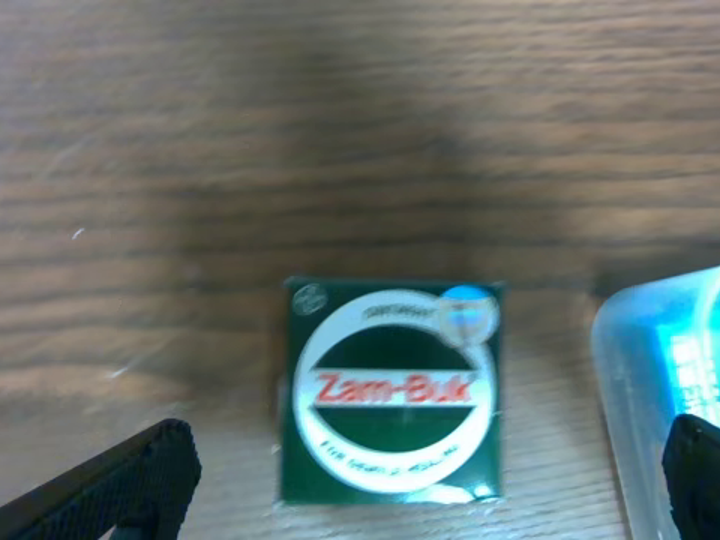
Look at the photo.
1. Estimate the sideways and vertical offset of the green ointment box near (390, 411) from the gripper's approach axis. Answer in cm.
left by 0.7 cm; down by 2.3 cm
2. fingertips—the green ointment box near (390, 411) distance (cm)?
~4.2 cm
